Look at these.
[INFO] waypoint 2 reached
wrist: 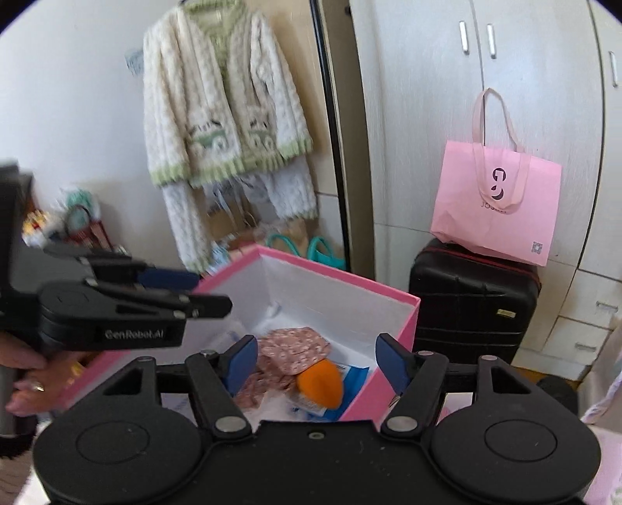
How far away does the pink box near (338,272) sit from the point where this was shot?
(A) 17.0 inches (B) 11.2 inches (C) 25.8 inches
B
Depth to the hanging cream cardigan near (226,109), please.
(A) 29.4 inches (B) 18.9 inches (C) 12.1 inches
A
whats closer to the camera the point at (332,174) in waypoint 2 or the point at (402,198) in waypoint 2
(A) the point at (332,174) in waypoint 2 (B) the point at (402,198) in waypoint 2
B
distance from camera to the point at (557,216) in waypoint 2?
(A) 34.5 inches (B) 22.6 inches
B
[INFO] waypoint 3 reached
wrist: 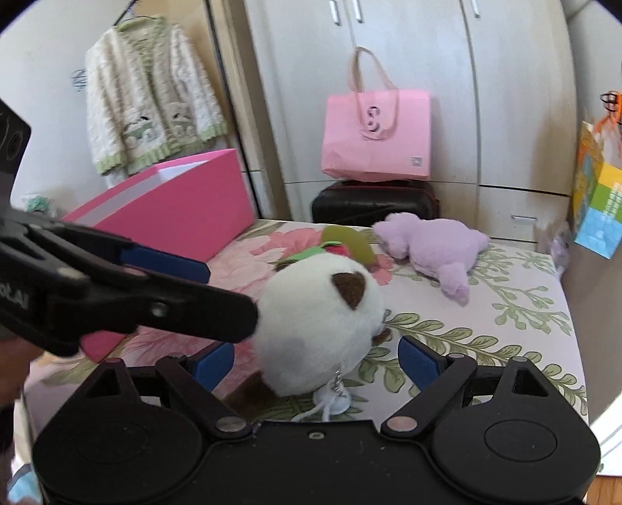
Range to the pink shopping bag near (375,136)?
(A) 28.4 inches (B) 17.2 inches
A
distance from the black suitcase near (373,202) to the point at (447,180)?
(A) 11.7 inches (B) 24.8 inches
A
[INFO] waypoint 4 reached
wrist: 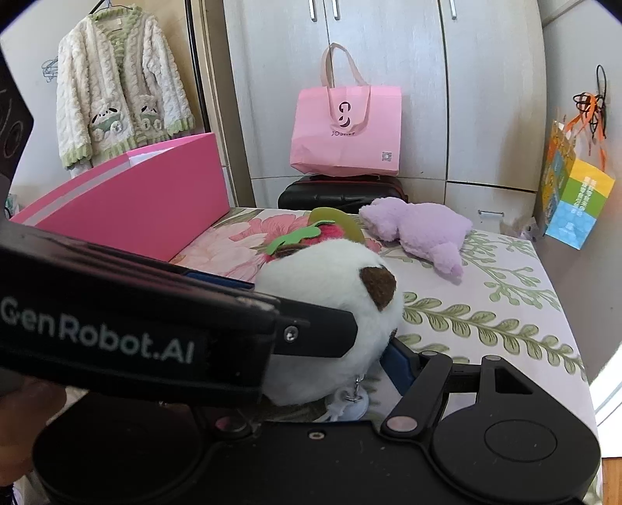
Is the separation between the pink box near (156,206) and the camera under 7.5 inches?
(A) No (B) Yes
A
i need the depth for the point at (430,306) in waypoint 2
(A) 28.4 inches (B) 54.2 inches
A
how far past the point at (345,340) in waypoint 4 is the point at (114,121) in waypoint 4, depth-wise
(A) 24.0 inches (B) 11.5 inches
A
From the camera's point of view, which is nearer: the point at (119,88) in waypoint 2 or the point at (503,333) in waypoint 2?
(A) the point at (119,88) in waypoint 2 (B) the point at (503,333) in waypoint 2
B
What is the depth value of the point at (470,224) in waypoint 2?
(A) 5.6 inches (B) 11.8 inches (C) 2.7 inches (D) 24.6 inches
D
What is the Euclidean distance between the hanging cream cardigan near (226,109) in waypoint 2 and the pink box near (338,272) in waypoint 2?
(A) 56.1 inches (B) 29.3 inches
B
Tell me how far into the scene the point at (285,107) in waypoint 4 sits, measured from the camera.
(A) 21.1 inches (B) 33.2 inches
B
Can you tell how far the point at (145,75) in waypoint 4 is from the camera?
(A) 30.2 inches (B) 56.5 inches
A
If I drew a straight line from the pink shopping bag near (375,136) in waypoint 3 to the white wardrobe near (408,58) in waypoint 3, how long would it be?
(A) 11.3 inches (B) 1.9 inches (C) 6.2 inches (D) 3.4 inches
A
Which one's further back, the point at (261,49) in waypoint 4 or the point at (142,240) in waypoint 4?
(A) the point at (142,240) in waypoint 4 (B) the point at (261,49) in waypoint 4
B
